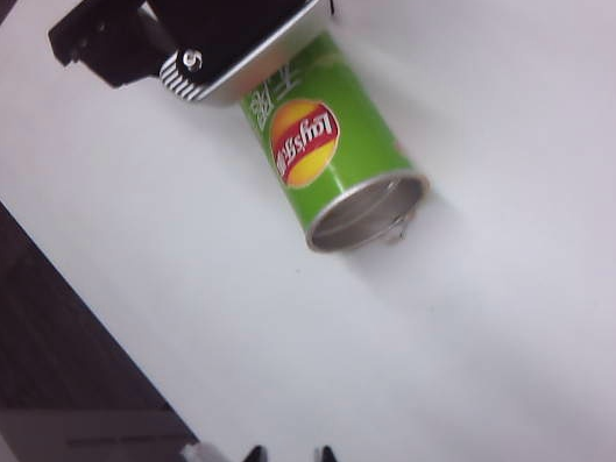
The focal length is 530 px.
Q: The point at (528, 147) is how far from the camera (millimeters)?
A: 280
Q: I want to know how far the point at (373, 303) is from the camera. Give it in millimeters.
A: 296
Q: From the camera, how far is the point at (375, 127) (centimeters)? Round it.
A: 26
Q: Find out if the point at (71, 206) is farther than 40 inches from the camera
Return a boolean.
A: False
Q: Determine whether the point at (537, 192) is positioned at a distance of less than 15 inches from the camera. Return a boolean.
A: True
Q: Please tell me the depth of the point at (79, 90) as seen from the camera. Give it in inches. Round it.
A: 17
